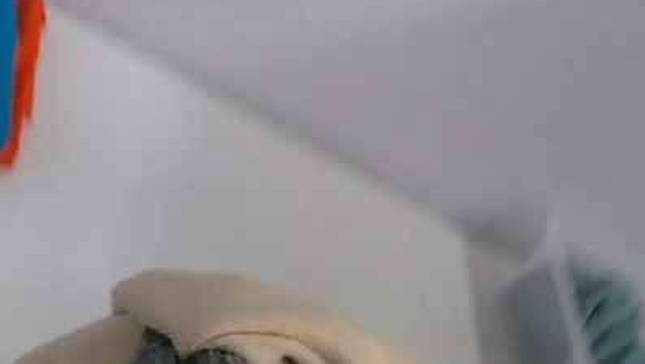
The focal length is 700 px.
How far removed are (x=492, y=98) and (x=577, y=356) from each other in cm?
29.1

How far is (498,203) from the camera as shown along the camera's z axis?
3.117ft

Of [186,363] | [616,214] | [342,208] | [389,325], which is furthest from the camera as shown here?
[616,214]

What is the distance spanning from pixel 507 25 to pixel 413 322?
32.3 cm

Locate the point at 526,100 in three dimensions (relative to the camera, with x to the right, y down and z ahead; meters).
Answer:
(0.219, -0.087, 0.837)

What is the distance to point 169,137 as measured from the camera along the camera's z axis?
0.722 metres

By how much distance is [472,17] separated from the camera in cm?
76.6

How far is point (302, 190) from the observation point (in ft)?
2.653

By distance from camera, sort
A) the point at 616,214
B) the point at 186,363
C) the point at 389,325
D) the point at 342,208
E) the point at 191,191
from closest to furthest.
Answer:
1. the point at 186,363
2. the point at 191,191
3. the point at 389,325
4. the point at 342,208
5. the point at 616,214

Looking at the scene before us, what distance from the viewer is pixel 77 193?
0.605 meters

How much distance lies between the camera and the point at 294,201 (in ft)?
2.582

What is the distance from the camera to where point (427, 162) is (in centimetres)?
89.8

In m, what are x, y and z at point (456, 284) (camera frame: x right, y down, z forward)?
(0.158, 0.127, 0.885)

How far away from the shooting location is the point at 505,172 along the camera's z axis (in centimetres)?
91.1

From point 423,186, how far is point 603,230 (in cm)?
25.1

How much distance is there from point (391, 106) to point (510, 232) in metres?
0.272

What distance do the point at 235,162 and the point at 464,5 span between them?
27.8 centimetres

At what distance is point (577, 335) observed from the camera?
2.538 feet

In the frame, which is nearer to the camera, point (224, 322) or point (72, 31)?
point (224, 322)

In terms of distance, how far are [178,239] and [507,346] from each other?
0.442 metres

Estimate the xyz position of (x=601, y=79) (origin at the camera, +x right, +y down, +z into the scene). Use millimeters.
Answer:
(290, -106, 823)

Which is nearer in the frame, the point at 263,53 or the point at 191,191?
the point at 191,191

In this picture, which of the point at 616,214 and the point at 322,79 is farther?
the point at 616,214
